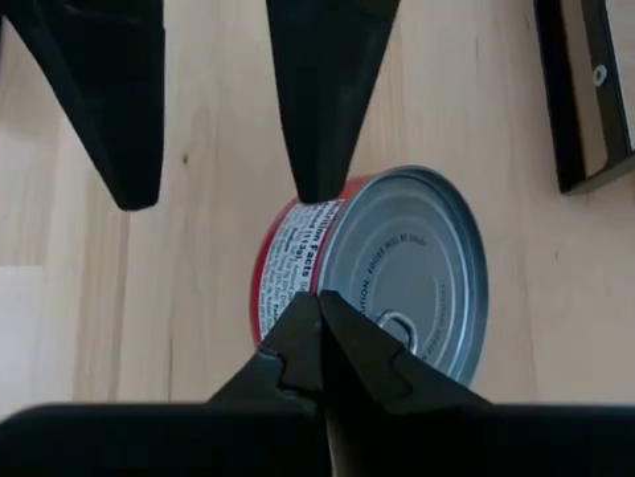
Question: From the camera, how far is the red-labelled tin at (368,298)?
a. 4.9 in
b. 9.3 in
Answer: a

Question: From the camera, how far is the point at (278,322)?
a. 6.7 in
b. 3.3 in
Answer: b

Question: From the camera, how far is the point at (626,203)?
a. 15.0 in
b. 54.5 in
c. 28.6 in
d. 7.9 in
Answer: d

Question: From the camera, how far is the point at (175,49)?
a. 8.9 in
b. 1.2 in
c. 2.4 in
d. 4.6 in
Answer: a

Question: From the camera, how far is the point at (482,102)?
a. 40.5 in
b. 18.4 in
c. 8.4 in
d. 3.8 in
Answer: c

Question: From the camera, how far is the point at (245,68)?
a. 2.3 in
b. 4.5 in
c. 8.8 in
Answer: c

